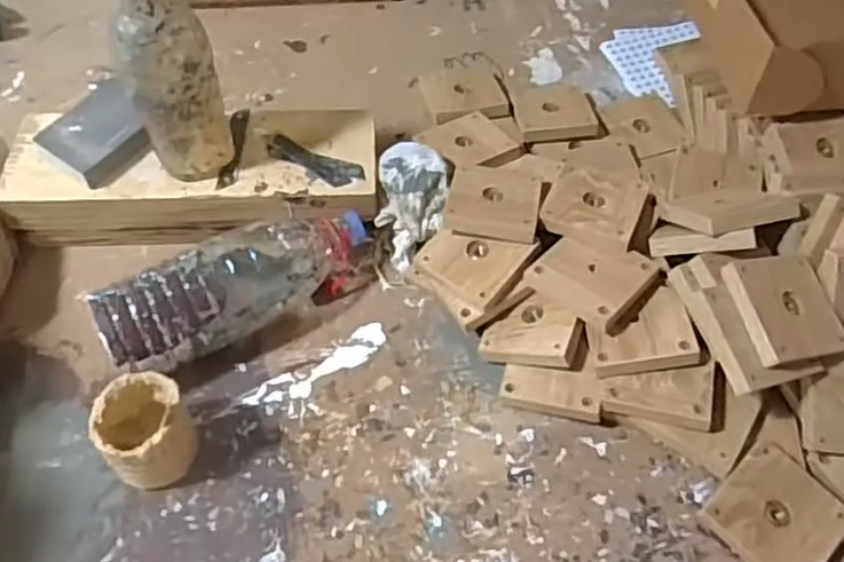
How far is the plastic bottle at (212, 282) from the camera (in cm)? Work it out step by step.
Edges: (103, 345), (366, 226)
True span ≈ 24.6 cm
Span in pixels = √((366 - 103)² + (345 - 226)²) = 289 px
Focal length ≈ 740 px
Depth = focal length · true span / span in pixels = 740 · 24.6 / 289 = 63.0 cm
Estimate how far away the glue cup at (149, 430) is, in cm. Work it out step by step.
Edges: (143, 372), (143, 490)
True span ≈ 8.9 cm
Span in pixels = 490 - 372 = 118 px
Depth = focal length · true span / span in pixels = 740 · 8.9 / 118 = 55.8 cm
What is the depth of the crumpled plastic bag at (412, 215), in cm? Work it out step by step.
Edges: (411, 140), (403, 273)
True span ≈ 12.6 cm
Span in pixels = √((411 - 403)² + (273 - 140)²) = 133 px
Depth = focal length · true span / span in pixels = 740 · 12.6 / 133 = 70.1 cm
